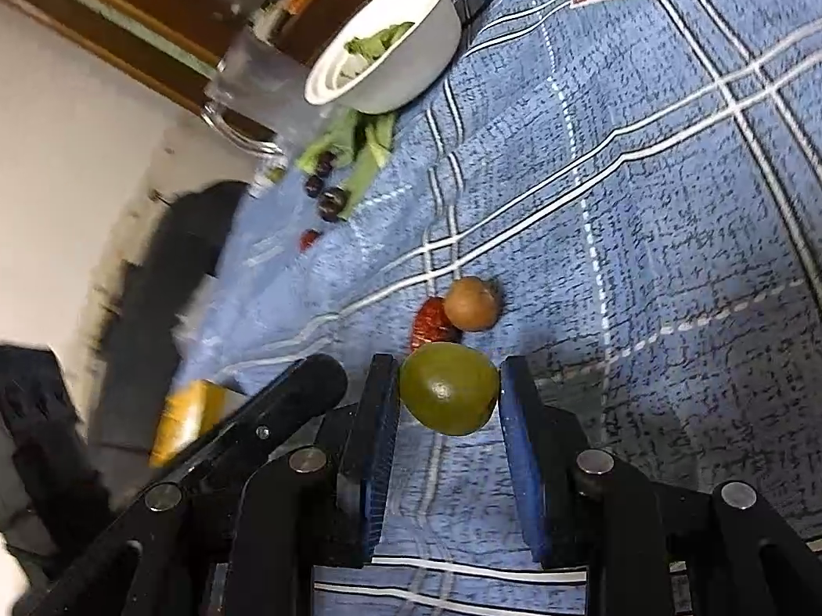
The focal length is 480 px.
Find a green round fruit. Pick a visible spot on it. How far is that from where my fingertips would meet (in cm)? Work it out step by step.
Where the fingertips would meet: pixel (446, 376), depth ≈ 12.9 cm
Green round fruit: pixel (449, 387), depth ≈ 11.5 cm
Forward = object depth − fingertip depth = 11.5 − 12.9 = -1.4 cm
Right of the fingertips ≈ 0.1 cm
Down from the fingertips ≈ -0.1 cm
Distance = √(forward² + right² + down²) = √((-1.4)² + 0.1² + (-0.1)²) = 1.4 cm
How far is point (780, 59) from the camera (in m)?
0.129
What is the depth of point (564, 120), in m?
0.215
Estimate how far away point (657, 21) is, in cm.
18.9
